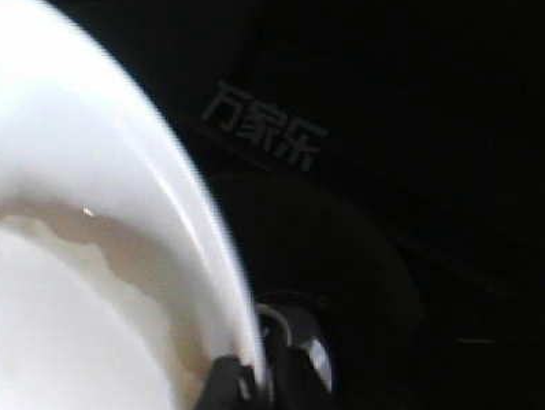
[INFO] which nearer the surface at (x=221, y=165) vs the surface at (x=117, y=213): the surface at (x=117, y=213)
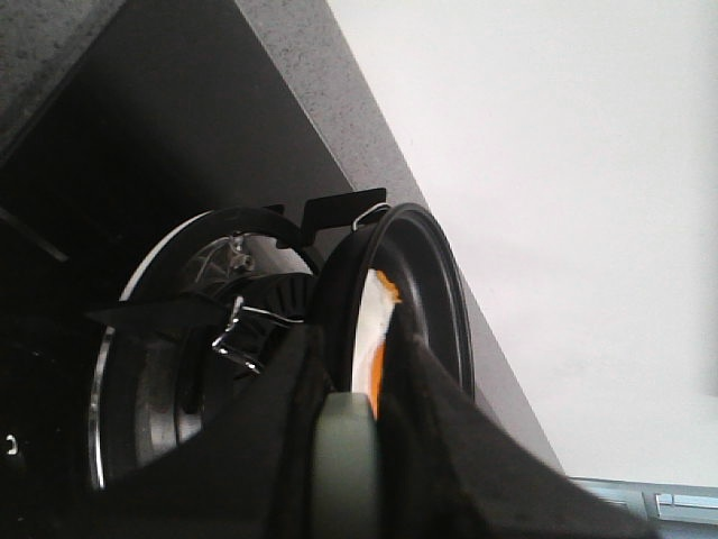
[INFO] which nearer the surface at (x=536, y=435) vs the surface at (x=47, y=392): the surface at (x=47, y=392)
